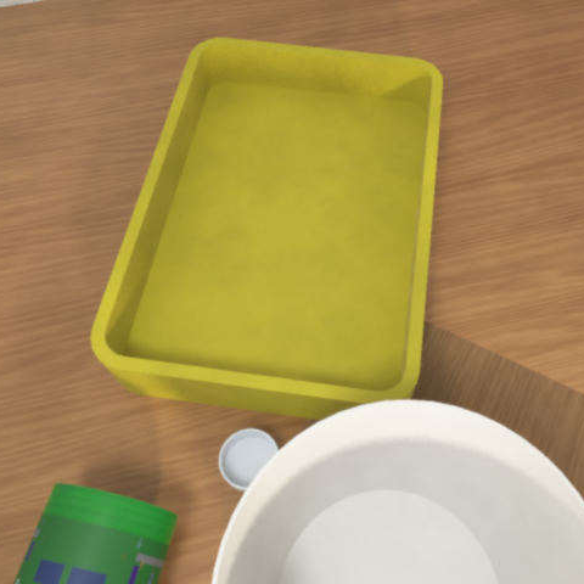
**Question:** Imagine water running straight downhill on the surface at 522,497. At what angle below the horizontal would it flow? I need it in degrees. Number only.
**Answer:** 86

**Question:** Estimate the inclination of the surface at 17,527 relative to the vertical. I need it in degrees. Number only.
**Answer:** 90

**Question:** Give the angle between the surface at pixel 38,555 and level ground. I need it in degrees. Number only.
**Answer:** 33

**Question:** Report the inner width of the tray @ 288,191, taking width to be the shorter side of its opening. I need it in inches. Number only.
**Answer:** 6.8

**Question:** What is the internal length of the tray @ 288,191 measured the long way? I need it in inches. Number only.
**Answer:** 10.1

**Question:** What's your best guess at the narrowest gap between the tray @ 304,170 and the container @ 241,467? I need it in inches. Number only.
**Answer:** 0.6

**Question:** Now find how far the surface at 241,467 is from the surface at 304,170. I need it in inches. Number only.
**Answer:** 8.6

